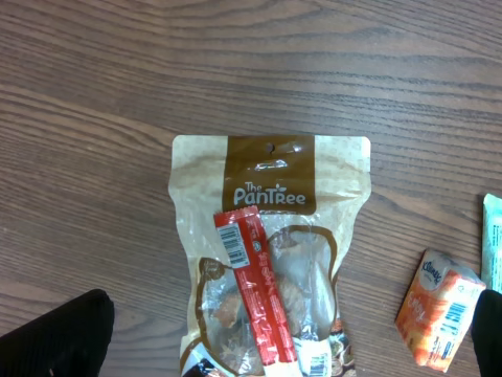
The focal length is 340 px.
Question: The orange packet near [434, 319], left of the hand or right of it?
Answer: Right

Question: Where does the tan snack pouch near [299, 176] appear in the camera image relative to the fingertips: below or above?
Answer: Above

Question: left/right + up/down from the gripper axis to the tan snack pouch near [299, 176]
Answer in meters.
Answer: 0.009 m right, 0.034 m down

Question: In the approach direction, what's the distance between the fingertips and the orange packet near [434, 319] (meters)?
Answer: 0.107 m

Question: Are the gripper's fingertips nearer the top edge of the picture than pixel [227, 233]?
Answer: No

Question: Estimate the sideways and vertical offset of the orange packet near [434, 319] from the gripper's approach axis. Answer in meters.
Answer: 0.106 m right, 0.120 m down

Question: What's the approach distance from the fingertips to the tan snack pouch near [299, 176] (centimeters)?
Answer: 16.8 cm

